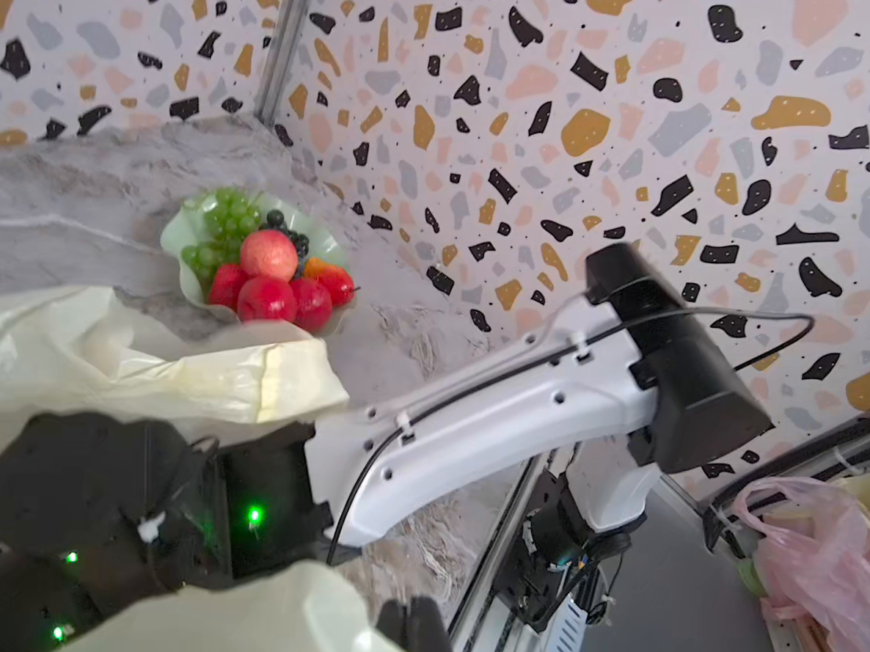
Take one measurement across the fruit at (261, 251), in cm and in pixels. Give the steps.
True span ≈ 6.0 cm
Edge pixels: (240, 248), (298, 259)
Span in the image = sqrt((298 - 240)^2 + (259 - 248)^2) = 59 px
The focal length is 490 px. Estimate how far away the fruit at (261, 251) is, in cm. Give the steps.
Distance = focal length * true span / span in the image = 490 * 6.0 / 59 = 49.8 cm
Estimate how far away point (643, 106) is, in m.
0.66
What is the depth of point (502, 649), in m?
0.51
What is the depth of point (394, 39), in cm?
76.9
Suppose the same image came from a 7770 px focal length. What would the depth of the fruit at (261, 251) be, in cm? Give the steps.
Distance = focal length * true span / span in the image = 7770 * 6.0 / 59 = 790.2 cm
